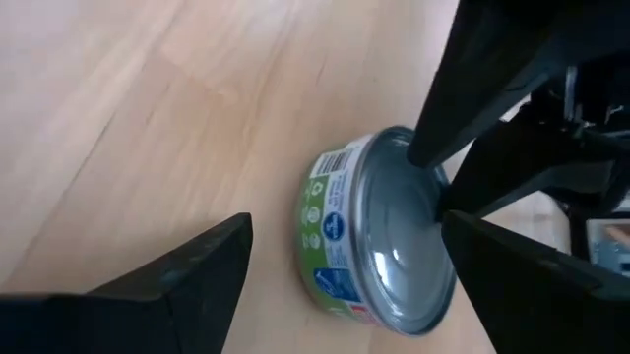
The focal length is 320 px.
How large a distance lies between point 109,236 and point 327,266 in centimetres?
7.2

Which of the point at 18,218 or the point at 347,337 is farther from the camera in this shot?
the point at 347,337

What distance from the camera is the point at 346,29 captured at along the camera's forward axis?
0.18 metres

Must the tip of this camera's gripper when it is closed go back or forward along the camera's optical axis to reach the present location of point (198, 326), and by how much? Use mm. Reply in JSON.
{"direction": "back", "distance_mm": 38}

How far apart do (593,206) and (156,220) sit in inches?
7.99

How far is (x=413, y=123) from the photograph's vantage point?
8.42 inches

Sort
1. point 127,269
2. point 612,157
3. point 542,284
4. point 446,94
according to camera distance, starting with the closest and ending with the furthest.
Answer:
point 542,284, point 127,269, point 446,94, point 612,157

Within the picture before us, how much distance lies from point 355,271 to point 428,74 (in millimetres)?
182

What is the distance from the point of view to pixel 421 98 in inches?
8.88

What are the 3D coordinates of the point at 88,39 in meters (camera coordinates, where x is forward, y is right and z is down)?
(0.098, -0.069, -0.043)

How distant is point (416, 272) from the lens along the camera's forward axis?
13.2cm

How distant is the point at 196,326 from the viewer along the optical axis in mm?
70

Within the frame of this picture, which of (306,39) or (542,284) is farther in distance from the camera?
(306,39)

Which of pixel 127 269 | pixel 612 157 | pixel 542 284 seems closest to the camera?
pixel 542 284

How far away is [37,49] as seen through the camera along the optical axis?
89 millimetres

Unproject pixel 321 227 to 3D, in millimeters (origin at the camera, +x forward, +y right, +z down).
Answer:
(121, 3, 19)

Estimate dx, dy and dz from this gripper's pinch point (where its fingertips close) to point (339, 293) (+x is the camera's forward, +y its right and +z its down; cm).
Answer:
(1.1, -0.1, 2.5)

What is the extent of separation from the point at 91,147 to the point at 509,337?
0.12 metres

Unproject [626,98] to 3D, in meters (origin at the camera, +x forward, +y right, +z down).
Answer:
(0.137, 0.135, -0.034)

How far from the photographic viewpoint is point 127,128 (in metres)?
0.10

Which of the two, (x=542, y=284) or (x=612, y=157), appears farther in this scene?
(x=612, y=157)

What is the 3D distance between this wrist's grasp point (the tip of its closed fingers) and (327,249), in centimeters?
1.4

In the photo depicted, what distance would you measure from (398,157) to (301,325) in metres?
0.08

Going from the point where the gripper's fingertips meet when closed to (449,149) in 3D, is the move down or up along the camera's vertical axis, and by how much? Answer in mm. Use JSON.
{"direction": "up", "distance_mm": 29}

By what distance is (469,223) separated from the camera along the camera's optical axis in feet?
0.30

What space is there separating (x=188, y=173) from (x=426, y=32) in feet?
0.71

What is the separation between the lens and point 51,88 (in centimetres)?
9.0
